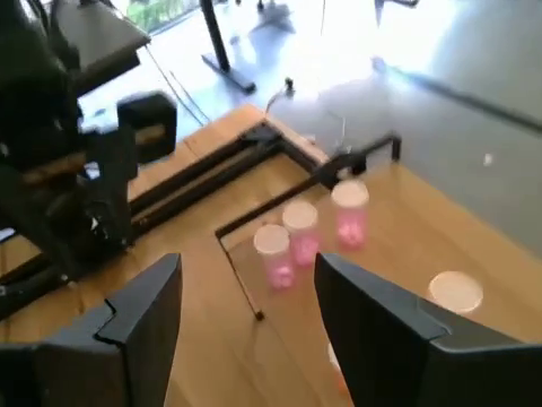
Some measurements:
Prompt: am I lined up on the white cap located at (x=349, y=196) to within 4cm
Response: No.

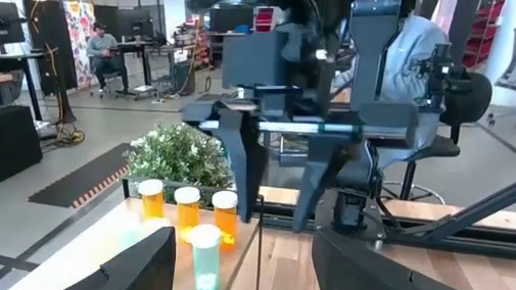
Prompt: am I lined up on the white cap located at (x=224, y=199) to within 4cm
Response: No.

